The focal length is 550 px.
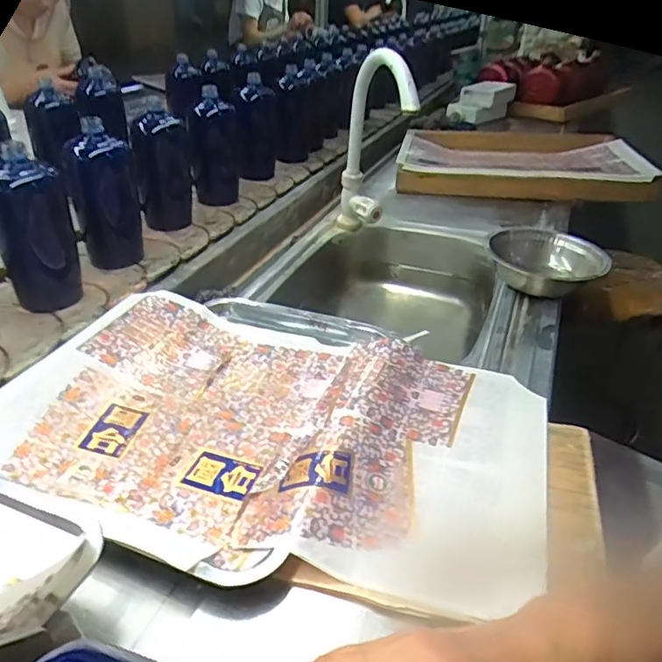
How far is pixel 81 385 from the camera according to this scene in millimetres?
545

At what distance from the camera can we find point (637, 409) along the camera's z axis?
1.395 m

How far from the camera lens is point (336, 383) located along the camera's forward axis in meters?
0.569

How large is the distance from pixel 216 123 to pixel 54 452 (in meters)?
0.674

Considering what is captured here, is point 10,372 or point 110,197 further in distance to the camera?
point 110,197

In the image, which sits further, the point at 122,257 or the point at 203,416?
the point at 122,257

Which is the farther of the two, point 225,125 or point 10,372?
point 225,125

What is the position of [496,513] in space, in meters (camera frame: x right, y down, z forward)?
(0.131, 0.145, 0.437)

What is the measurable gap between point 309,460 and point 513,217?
0.901 meters

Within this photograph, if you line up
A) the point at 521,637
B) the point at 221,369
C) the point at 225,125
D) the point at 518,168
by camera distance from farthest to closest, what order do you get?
the point at 518,168 > the point at 225,125 > the point at 221,369 > the point at 521,637

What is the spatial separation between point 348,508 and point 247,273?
49.8 centimetres

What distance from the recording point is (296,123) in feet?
4.148

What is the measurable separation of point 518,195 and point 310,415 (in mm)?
803

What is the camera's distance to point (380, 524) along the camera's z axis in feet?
1.412

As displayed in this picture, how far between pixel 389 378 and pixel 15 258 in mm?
454

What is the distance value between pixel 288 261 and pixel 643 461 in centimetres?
76.8

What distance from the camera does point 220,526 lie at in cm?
42.8

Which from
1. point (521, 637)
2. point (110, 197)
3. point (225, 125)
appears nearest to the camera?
point (521, 637)

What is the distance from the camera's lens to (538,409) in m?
0.552

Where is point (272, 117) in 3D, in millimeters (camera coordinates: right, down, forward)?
(-121, -444, 1145)

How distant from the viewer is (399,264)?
3.354 feet

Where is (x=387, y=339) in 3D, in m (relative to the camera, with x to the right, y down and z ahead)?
(0.063, 0.009, 0.613)

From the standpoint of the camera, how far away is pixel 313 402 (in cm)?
55.5
